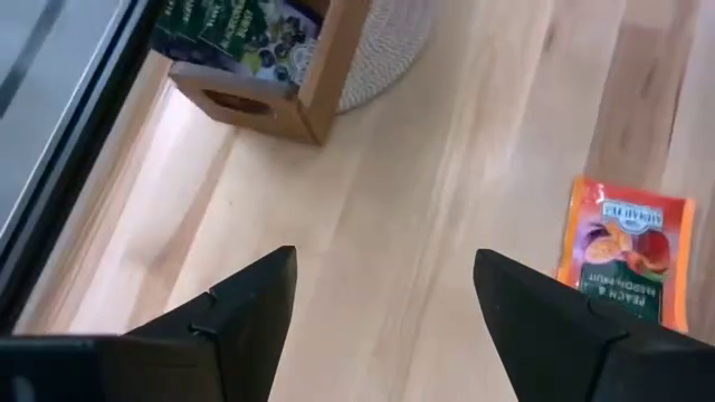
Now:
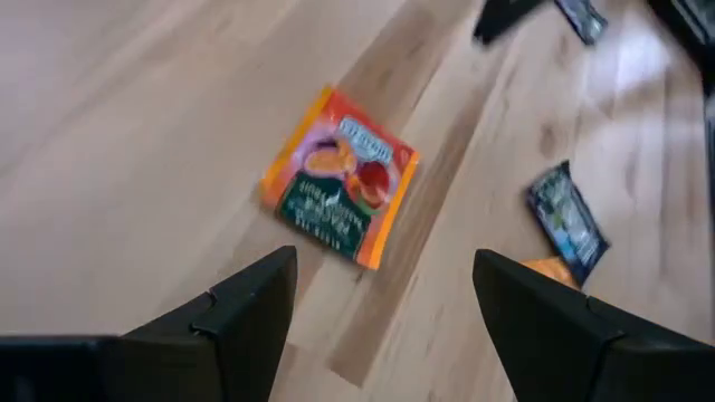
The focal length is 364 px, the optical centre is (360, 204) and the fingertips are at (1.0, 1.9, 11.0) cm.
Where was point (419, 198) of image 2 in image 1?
[706, 240]
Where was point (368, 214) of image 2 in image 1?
[658, 281]
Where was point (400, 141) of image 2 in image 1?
[665, 197]
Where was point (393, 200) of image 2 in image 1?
[679, 256]
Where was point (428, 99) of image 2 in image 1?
[683, 130]
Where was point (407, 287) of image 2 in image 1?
out of view
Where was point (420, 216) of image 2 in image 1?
out of view
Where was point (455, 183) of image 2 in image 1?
out of view
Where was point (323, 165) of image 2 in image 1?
[602, 253]
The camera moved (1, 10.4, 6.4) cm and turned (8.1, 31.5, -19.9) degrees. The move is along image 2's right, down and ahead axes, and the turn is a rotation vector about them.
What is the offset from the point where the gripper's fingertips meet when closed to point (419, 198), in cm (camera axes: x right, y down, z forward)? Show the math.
In image 1: (706, 240)
Lens distortion: small
Without the rotation = (706, 240) rotated by (-8.1, -31.5, 19.9) degrees = (415, 338)
Parallax in y = 338 - 198 = 140 px
Pixels from centre = 338 - 204 = 134 px
Depth = (focal length * move down - pixels from centre * move ahead) / parallax = (364 * 10.4 - 134 * 6.4) / 140 = (3785.6 - 857.6) / 140 = 2928 / 140 = 20.9 cm
Right of the camera = (x - centre x) * depth / focal length = (419 - 360) * 20.9 / 364 = 3.4 cm
Down from the camera = (y - centre y) * depth / focal length = (198 - 204) * 20.9 / 364 = -0.3 cm
From the fingertips = (right, down, depth) - fingertips = (3.4, -0.3, 20.9) - (1.0, 1.9, 11.0) = (2.4, -2.2, 9.9) cm
Between the fingers? no
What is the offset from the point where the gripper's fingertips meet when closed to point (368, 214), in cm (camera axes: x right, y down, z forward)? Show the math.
In image 1: (658, 281)
Lens distortion: small
Without the rotation = (658, 281) rotated by (-8.1, -31.5, 19.9) degrees = (378, 366)
Parallax in y = 366 - 214 = 152 px
Pixels from centre = 366 - 204 = 162 px
Depth = (focal length * move down - pixels from centre * move ahead) / parallax = (364 * 10.4 - 162 * 6.4) / 152 = (3785.6 - 1036.8) / 152 = 2748.8 / 152 = 18.1 cm
Right of the camera = (x - centre x) * depth / focal length = (368 - 360) * 18.1 / 364 = 0.4 cm
Down from the camera = (y - centre y) * depth / focal length = (214 - 204) * 18.1 / 364 = 0.5 cm
From the fingertips = (right, down, depth) - fingertips = (0.4, 0.5, 18.1) - (1.0, 1.9, 11.0) = (-0.6, -1.4, 7.1) cm
Between the fingers? no
